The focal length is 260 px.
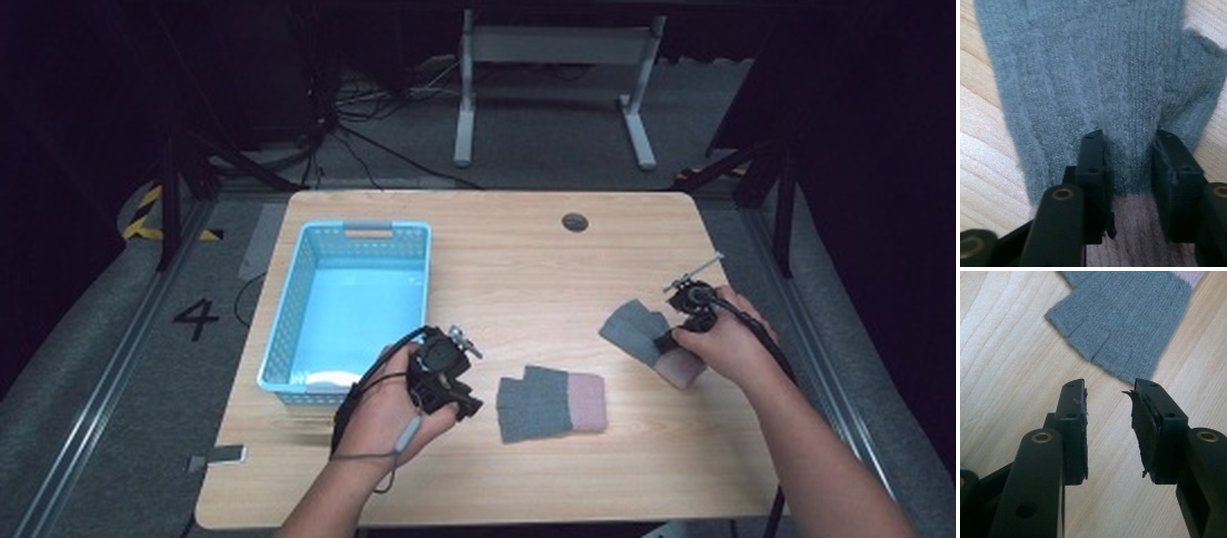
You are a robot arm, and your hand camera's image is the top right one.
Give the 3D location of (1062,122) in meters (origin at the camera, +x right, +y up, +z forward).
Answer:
(-0.012, 0.004, 0.097)

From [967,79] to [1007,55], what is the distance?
3.3 centimetres

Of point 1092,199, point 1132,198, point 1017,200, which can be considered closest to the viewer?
point 1092,199

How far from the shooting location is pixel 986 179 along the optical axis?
0.12 meters

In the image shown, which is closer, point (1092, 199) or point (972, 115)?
point (1092, 199)

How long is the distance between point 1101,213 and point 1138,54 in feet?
0.18

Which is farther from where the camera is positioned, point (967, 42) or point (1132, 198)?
point (967, 42)

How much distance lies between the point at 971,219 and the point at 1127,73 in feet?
0.31

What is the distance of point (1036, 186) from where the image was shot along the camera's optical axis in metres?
0.10

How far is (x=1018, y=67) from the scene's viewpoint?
0.10 metres

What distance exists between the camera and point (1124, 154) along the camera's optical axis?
0.305 feet

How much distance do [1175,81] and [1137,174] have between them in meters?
0.04

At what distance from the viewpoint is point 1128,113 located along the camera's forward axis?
9.2cm

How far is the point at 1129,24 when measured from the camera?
0.09 m

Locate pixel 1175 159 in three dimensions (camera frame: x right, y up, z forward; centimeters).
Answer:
(2.5, -0.8, 7.8)

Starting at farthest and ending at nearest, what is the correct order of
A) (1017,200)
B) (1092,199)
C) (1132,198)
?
(1017,200)
(1132,198)
(1092,199)

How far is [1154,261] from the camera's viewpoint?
0.365 feet

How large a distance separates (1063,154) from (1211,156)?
0.212ft

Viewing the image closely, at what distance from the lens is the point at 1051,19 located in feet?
0.32

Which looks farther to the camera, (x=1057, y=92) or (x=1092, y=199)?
(x=1057, y=92)

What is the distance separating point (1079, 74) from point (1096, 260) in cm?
7.4

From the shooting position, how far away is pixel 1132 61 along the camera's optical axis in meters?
0.09

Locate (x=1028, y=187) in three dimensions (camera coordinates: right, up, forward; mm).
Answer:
(-27, -22, 108)
